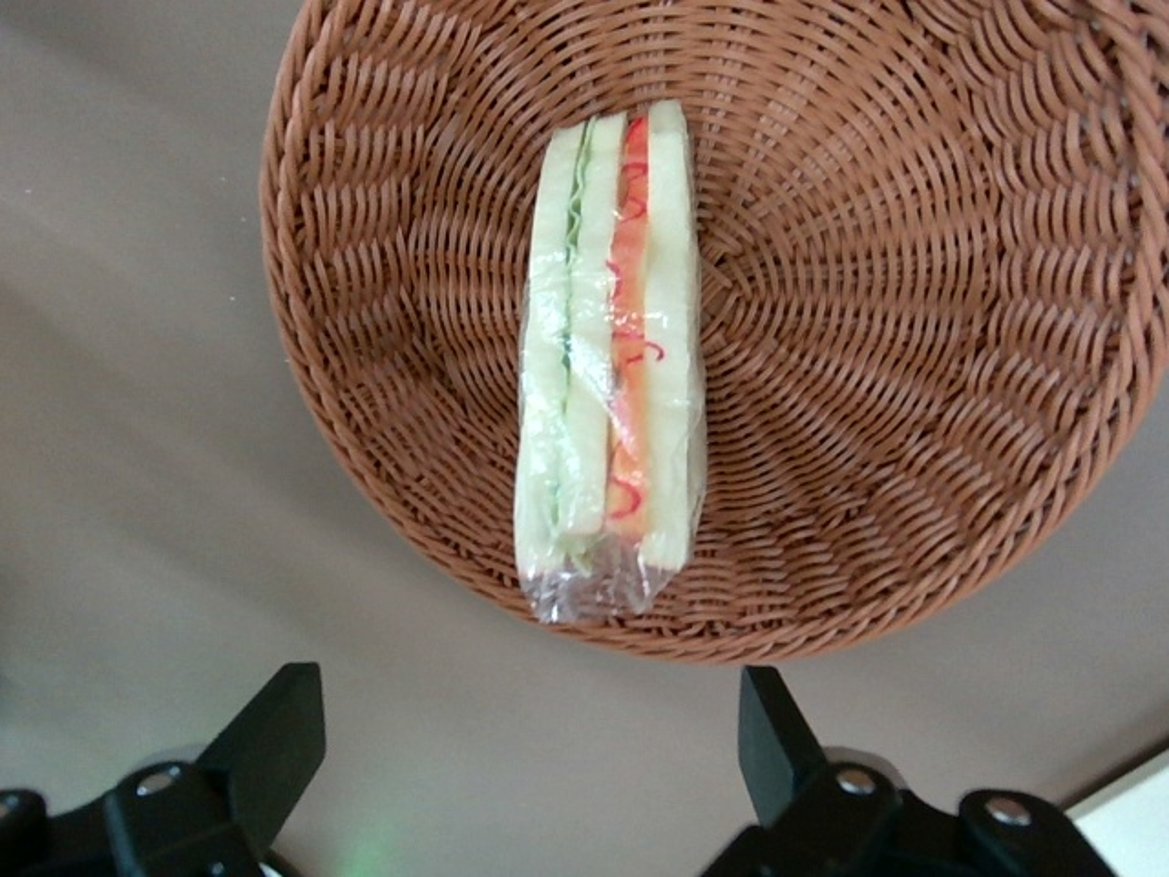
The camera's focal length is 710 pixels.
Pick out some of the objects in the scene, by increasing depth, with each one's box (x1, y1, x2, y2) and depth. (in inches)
1. wrapped sandwich: [513, 100, 705, 623]; 7.6 in
2. brown wicker basket: [261, 0, 1169, 661]; 9.5 in

